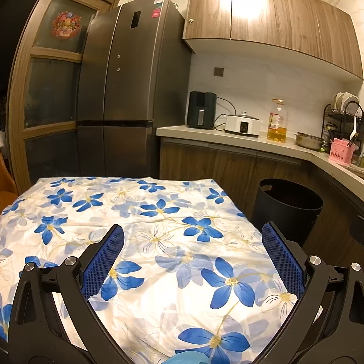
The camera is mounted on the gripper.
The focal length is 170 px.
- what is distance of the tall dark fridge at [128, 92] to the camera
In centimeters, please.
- Approximately 90.9 cm
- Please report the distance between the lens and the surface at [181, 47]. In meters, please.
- Approximately 1.044 m
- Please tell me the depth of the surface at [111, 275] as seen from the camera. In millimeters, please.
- Approximately 237 mm
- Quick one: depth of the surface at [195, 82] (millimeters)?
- Approximately 1390 mm
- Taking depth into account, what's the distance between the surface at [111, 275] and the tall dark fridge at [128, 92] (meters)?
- Approximately 0.992 m
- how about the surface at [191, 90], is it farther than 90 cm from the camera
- Yes
